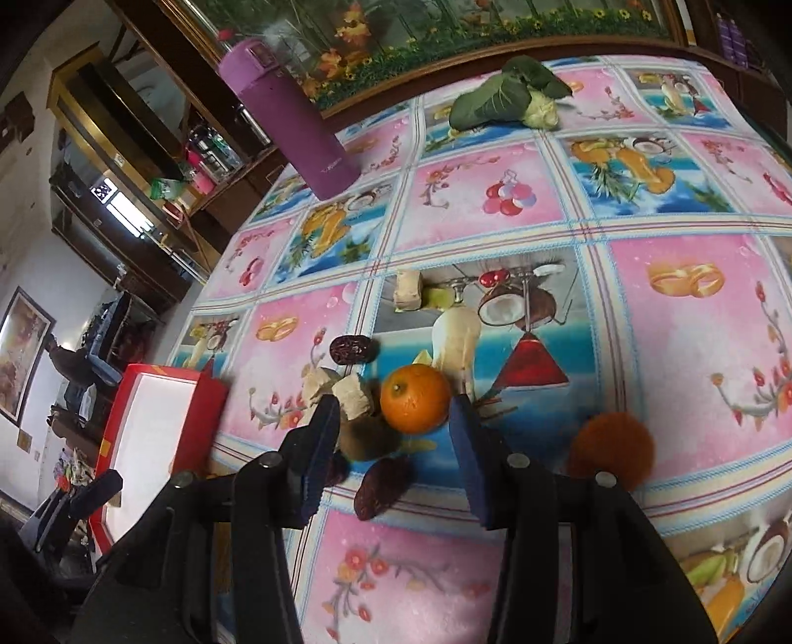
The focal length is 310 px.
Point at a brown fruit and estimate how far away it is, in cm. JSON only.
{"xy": [369, 441], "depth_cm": 13.3}
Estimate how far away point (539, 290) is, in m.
0.146
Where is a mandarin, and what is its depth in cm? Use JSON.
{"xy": [416, 399], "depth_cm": 12.1}
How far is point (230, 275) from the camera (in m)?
0.357
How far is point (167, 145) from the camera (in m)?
1.382
